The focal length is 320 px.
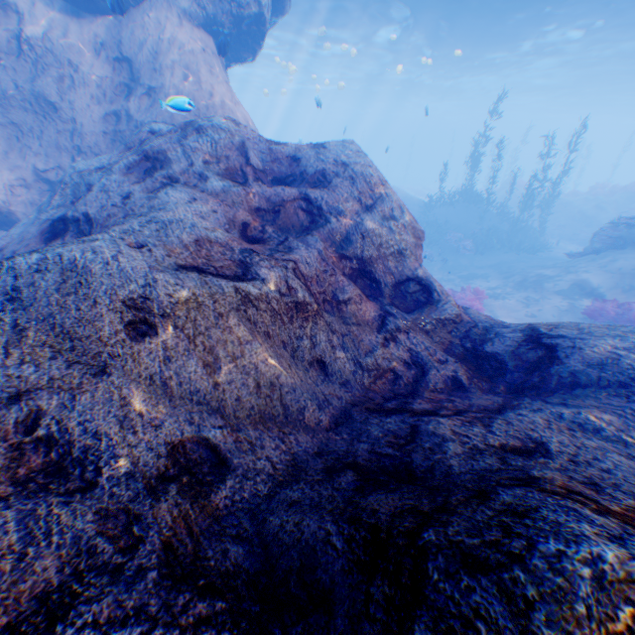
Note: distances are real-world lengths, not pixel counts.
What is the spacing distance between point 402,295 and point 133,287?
4.02m

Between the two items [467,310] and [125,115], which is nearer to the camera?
[467,310]

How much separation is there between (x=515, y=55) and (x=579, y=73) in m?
9.74

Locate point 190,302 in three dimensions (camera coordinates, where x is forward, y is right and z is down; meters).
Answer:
(2.82, -1.12, -0.14)

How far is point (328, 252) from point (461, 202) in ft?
70.9

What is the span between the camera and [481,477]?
1.93m

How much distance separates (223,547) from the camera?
1740 mm

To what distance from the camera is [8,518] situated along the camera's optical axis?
1.60 meters

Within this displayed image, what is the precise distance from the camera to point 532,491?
59.9 inches

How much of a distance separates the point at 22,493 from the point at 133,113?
10812 mm

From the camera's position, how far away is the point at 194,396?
2.63 metres

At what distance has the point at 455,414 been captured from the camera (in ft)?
10.4

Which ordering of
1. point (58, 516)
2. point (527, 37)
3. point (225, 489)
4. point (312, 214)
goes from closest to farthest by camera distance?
point (58, 516) < point (225, 489) < point (312, 214) < point (527, 37)

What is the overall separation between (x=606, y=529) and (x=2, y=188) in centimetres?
1289

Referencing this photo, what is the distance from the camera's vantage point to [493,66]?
97.6 ft

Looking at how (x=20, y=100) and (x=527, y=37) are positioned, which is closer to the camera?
(x=20, y=100)

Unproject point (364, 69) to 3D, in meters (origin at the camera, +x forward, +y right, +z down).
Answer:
(34.25, 5.08, -26.70)

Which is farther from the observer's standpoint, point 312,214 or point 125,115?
point 125,115

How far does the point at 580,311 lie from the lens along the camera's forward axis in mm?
11461

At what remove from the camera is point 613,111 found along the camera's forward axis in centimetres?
4941

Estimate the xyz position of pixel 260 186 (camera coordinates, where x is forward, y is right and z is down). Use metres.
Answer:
(5.70, -1.02, -2.36)

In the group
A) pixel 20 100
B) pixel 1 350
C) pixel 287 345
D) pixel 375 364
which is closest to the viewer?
pixel 1 350

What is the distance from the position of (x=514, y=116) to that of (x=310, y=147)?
7762 centimetres
